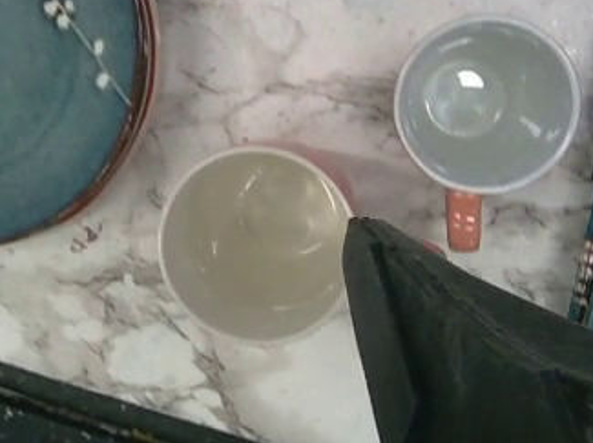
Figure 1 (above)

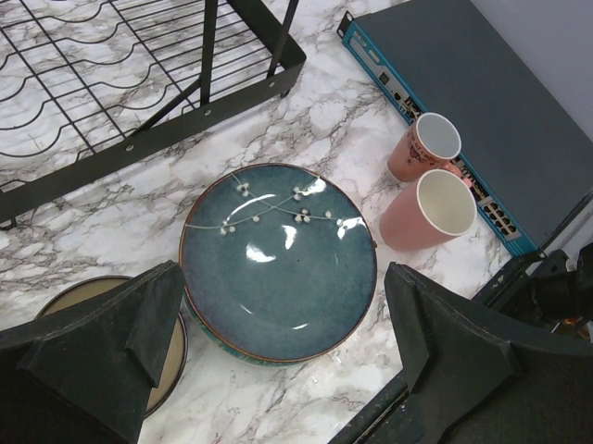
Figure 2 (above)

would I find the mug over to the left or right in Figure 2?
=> right
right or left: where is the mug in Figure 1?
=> right
